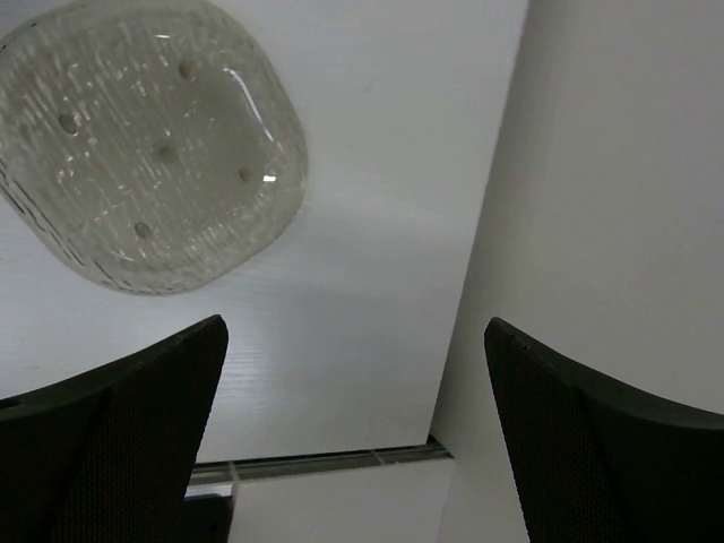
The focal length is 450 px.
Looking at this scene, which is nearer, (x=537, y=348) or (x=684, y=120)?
(x=537, y=348)

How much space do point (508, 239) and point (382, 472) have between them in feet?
0.694

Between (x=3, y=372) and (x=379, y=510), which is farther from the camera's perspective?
(x=379, y=510)

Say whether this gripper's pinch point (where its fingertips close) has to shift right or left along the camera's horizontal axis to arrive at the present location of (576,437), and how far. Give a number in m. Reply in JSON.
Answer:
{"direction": "right", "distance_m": 0.044}

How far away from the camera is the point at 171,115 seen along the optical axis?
0.235 meters

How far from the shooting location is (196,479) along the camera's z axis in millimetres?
286

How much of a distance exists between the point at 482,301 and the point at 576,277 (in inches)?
3.19

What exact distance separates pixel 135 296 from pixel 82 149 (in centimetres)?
8.1

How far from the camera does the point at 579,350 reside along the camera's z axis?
297 millimetres

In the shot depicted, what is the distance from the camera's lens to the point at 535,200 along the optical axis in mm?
343

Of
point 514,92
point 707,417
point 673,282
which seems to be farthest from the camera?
point 514,92

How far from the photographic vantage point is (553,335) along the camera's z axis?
1.038 ft

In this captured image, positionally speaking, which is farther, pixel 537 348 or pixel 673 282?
pixel 673 282

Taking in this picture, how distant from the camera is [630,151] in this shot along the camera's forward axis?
282 millimetres

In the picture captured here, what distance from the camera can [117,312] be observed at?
9.60 inches

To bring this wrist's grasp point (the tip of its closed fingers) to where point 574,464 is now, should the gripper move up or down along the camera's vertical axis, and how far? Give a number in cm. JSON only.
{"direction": "down", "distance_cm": 1.8}

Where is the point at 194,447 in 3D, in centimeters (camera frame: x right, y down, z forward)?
(-4.9, 4.9, 12.2)

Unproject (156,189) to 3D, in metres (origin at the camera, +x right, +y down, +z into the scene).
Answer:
(-0.117, -0.043, 0.239)

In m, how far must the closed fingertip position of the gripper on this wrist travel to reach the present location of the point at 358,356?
0.181

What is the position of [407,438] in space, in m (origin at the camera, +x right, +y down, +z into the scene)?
(0.029, 0.139, 0.363)

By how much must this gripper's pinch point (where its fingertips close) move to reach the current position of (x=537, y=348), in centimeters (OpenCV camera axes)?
(4.7, 0.1, -3.8)

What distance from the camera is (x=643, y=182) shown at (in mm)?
273

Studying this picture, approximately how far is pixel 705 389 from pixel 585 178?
15.1 centimetres

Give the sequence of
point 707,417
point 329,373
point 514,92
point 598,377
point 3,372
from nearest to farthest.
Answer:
point 707,417, point 598,377, point 3,372, point 329,373, point 514,92

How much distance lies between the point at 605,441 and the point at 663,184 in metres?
0.247

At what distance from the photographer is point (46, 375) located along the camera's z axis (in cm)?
23.4

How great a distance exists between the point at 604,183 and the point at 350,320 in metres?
0.196
